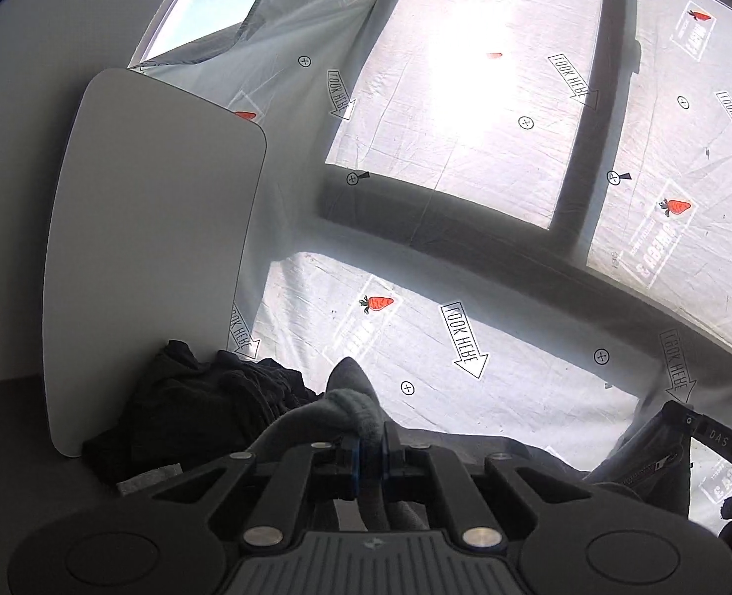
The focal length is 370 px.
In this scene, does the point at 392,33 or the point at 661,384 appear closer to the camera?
the point at 661,384

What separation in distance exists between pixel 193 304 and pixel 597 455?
0.786 meters

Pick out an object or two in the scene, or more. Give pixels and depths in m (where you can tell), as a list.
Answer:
- garment (663,465)
- white rounded panel (149,253): 0.496 m

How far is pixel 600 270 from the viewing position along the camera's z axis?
1.813 feet

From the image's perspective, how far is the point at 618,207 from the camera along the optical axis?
21.41 inches

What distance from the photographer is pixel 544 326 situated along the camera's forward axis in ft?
1.938

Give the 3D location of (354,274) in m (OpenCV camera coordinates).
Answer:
(-0.024, -0.047, 0.754)

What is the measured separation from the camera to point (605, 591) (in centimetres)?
3.4

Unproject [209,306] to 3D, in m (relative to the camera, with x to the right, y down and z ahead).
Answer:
(-0.293, 0.012, 0.651)

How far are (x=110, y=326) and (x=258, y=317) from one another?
1.198 feet

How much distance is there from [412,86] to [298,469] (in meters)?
0.797

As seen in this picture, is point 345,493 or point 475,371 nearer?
point 345,493

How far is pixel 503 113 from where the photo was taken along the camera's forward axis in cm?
62.5

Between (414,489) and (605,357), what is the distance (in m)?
0.602

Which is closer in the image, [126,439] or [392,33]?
[126,439]

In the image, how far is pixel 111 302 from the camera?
450mm

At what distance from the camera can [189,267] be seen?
0.581 m

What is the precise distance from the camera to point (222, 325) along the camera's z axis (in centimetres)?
69.6
